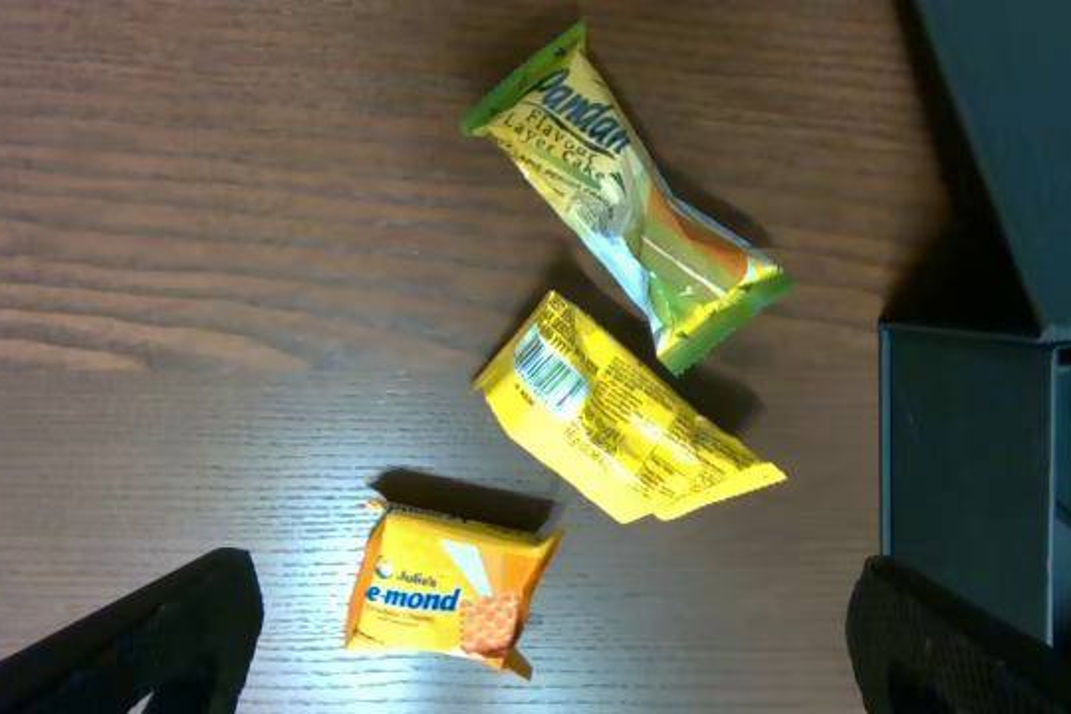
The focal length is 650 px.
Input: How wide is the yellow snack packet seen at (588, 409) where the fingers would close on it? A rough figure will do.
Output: 5 cm
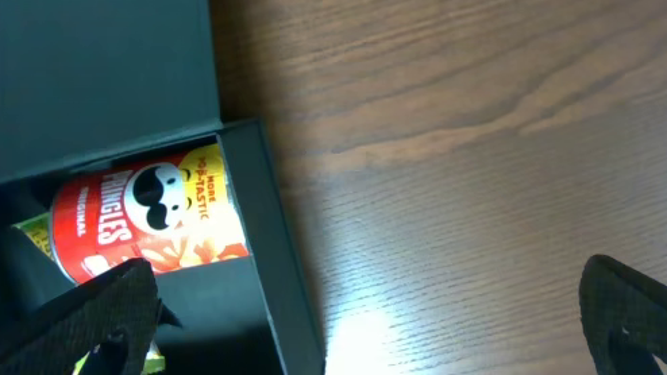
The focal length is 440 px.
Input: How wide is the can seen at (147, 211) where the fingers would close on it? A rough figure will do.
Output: 6 cm
